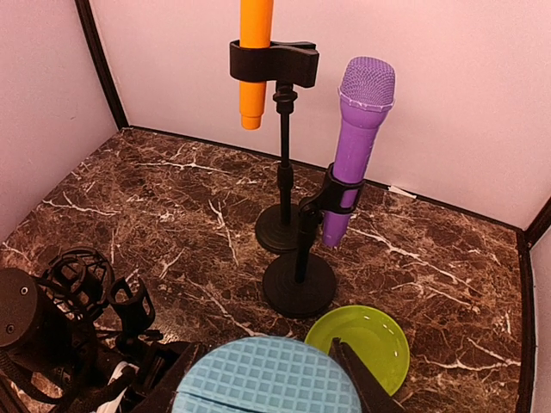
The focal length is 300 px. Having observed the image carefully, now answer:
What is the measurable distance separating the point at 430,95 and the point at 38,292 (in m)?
0.570

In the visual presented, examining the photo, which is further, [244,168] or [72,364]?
[244,168]

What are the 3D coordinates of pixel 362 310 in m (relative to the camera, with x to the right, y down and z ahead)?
(0.137, 0.149, 0.395)

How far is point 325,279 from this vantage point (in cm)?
43.6

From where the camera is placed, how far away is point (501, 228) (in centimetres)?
48.6

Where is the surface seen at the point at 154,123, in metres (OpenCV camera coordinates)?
(-0.337, -0.250, 0.814)

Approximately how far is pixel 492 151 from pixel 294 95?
0.413m

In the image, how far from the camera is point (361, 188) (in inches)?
11.51

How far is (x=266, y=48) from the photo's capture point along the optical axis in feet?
0.915

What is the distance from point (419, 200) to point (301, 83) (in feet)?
1.313

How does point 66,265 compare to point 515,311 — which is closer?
point 66,265

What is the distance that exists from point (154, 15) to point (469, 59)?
2.128 feet

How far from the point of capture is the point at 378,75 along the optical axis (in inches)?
7.95

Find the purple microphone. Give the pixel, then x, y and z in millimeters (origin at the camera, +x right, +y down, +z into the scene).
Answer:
(362, 146), at (86, -55, 254)

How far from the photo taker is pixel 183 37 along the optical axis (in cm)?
56.4

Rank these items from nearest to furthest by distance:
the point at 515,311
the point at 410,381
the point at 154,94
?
the point at 410,381, the point at 515,311, the point at 154,94

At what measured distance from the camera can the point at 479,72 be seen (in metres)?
0.361

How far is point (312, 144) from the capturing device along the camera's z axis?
2.059ft
